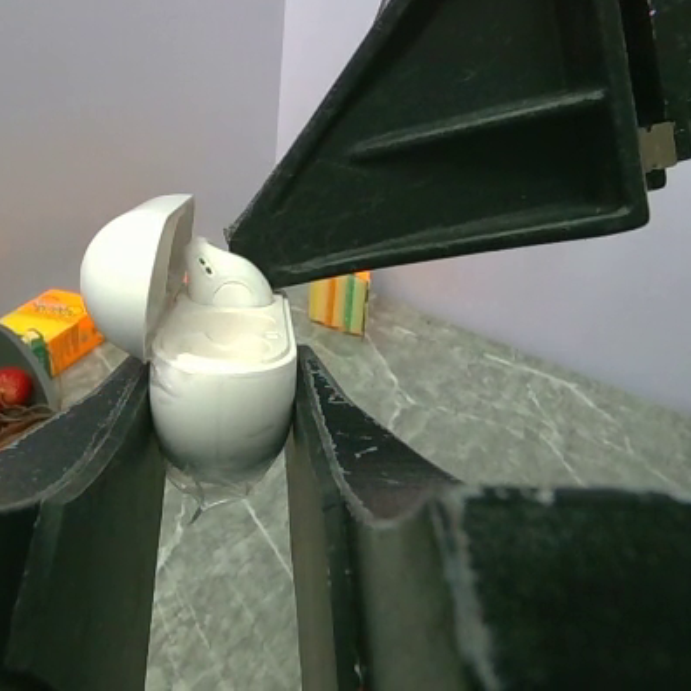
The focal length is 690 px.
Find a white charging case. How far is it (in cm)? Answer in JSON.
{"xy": [220, 360], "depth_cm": 10.4}
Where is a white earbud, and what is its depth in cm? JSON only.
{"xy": [224, 280], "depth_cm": 13.4}
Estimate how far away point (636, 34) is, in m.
0.127
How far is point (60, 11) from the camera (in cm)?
72.0
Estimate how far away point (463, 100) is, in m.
0.132
